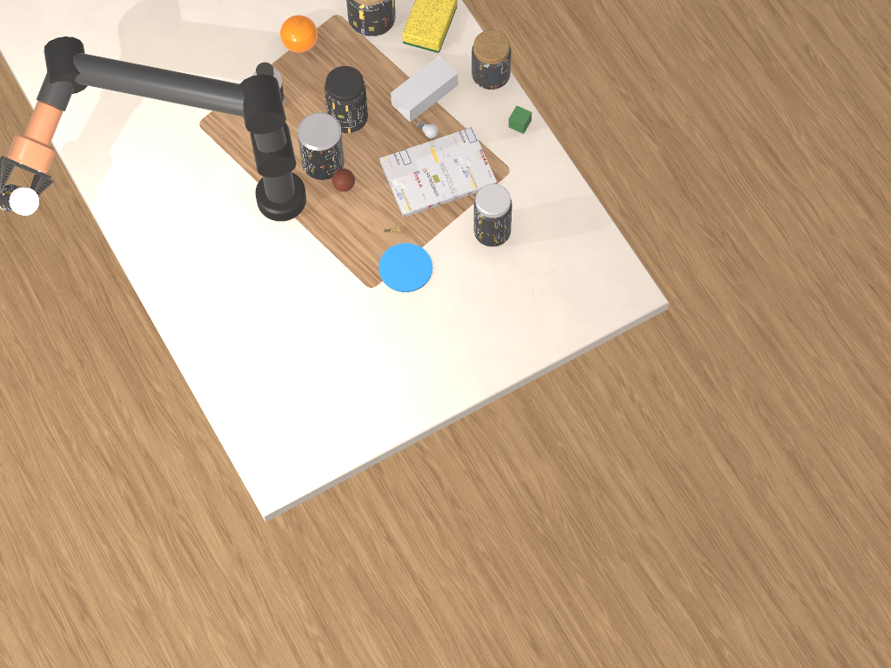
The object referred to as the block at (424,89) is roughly 0.12 meters long.
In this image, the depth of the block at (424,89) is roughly 3.64 meters.
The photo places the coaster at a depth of 3.54 meters.
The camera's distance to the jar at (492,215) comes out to 3.45 meters.
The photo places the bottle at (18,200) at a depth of 3.35 meters.
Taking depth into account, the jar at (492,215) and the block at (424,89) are 0.32 meters apart.
